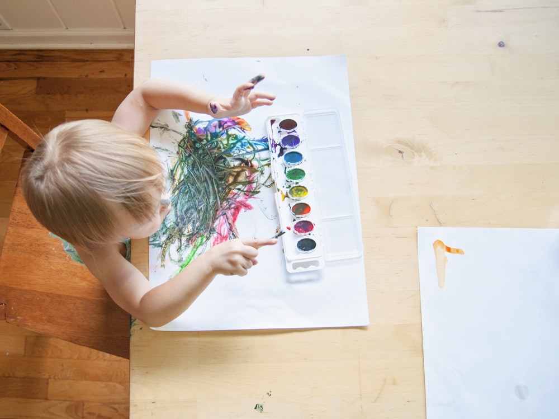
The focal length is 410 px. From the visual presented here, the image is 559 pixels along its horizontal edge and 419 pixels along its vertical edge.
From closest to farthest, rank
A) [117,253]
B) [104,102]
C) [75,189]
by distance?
[75,189] < [117,253] < [104,102]

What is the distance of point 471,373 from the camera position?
24.8 inches

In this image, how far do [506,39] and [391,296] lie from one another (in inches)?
19.4

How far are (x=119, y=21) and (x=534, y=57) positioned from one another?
1.10 m

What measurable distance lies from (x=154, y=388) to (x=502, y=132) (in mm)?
700

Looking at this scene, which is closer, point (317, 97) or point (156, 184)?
point (156, 184)

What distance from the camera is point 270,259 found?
0.66m

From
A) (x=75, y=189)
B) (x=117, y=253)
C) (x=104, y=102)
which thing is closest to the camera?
(x=75, y=189)

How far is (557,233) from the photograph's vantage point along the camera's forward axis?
26.4 inches

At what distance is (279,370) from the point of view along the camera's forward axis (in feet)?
2.05

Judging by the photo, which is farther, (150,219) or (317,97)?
(317,97)

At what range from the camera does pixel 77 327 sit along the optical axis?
0.72m

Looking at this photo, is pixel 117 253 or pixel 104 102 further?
pixel 104 102

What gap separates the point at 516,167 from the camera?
691mm

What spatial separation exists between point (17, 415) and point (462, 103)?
4.38 ft

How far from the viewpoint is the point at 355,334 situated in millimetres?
639

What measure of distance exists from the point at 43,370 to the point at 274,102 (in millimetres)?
998

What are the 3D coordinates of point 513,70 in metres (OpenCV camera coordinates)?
(0.41, -0.24, 0.71)

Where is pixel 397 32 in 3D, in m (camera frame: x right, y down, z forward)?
(0.21, -0.31, 0.71)

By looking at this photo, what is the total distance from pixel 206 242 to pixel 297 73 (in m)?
0.33

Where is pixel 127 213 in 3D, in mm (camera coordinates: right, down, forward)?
(-200, 5, 538)

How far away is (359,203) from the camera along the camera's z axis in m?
0.68

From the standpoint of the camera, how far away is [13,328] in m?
1.15
